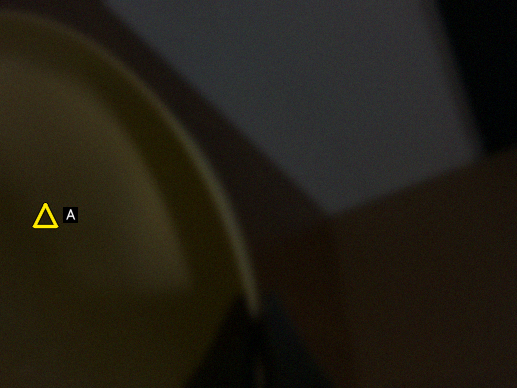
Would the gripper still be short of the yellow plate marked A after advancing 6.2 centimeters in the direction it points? no
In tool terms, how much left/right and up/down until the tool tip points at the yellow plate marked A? left by 7.6 centimeters; up by 0.9 centimeters
